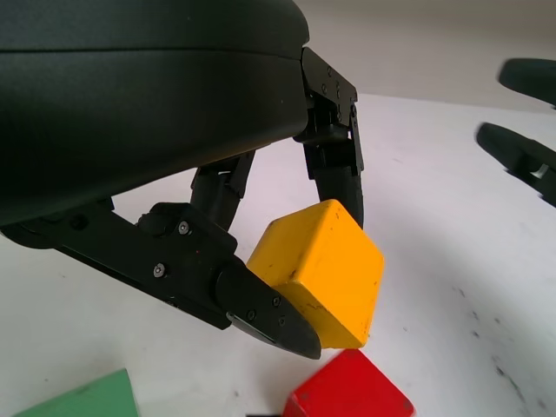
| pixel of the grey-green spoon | grey-green spoon not found |
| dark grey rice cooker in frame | NO |
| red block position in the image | (x=350, y=398) |
